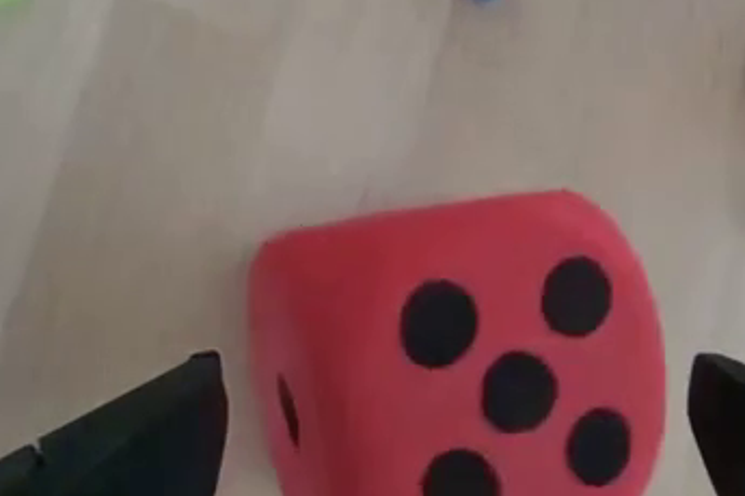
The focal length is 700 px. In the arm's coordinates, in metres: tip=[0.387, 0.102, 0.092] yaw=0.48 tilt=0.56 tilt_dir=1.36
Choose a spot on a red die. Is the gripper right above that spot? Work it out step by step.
Red die: pixel (422, 367)
Going straight down, the gripper lands at: (420, 372)
Gap right in the image ≈ 0.000 m
Gap up in the image ≈ 0.001 m
Image right, in the arm's axes = (cos(yaw), sin(yaw)) = (cos(0.48), sin(0.48)) = (0.887, 0.462)
Image up, in the arm's axes = (-sin(yaw), cos(yaw)) = (-0.462, 0.887)
Move = gap right × image right + gap up × image up = 0.000 × (0.887, 0.462) + 0.001 × (-0.462, 0.887) = (0.000, 0.001) m
Goal = tip + move = (0.387, 0.102) + (0.000, 0.001) = (0.387, 0.103) m
Distance to move = √(0.000² + 0.001²) = 0.001 m
Lined up (within 0.02 m)? 0.001 < 0.02, so yes
